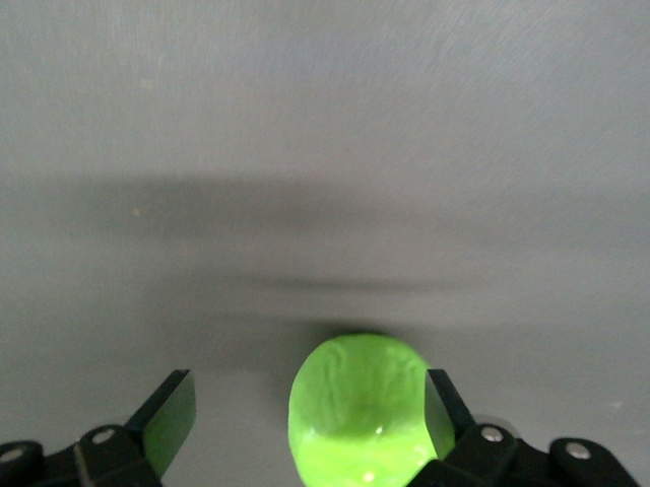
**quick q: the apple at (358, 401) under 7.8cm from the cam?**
Nope

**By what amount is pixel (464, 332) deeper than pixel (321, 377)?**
3.2cm

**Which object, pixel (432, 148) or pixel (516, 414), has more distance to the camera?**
Pixel (516, 414)

